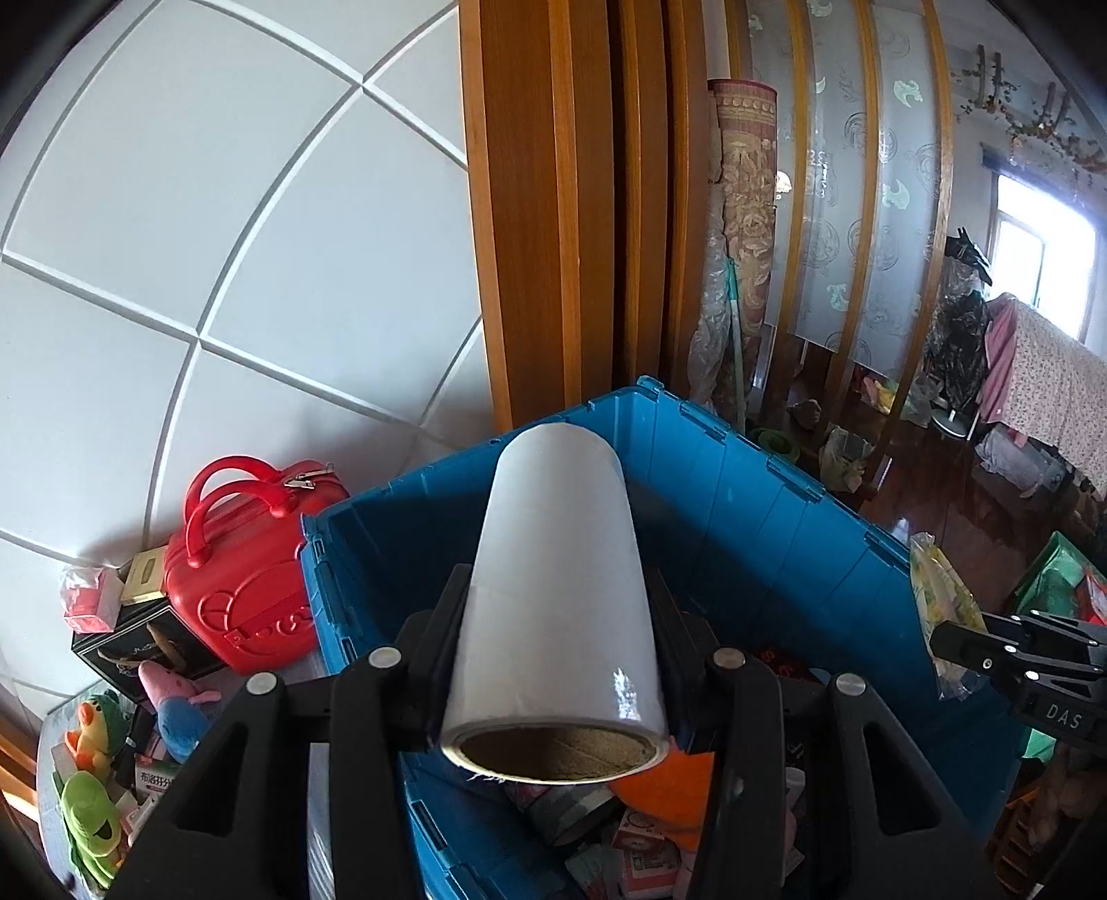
> is the white roll at column 555, row 691 over 2 cm wide
Return a boolean.
True
